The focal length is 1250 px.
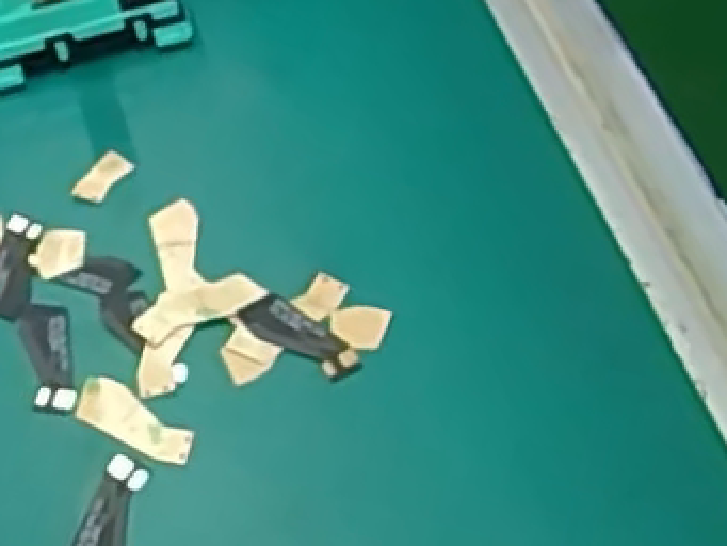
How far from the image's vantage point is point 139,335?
0.36 meters

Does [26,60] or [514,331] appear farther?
[26,60]

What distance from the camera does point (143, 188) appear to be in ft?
1.27

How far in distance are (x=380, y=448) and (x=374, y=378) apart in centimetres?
2.1

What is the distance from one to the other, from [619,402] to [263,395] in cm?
9.8

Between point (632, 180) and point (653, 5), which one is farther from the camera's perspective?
point (653, 5)

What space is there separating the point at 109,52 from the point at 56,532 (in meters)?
0.17

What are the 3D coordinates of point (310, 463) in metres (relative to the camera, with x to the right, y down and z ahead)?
(-0.014, 0.051, 0.333)

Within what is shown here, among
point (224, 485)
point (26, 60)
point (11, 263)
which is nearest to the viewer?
point (224, 485)

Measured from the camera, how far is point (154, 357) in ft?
1.16

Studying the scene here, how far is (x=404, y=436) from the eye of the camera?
0.34 metres

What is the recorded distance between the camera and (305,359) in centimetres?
35.0

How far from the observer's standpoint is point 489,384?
34.9cm

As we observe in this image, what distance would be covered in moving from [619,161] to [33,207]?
184 mm

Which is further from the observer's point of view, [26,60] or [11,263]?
[26,60]

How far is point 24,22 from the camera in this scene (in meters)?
0.41

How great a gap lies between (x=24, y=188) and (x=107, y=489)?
0.11 m

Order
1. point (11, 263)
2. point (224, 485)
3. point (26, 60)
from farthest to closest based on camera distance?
point (26, 60), point (11, 263), point (224, 485)

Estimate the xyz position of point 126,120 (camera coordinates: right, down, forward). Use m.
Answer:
(-0.078, -0.050, 0.408)

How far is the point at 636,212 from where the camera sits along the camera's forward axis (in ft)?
1.24

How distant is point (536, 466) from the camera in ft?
1.10

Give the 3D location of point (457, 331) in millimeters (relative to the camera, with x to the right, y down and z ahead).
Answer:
(27, 17, 359)

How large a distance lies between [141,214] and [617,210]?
14.5 centimetres
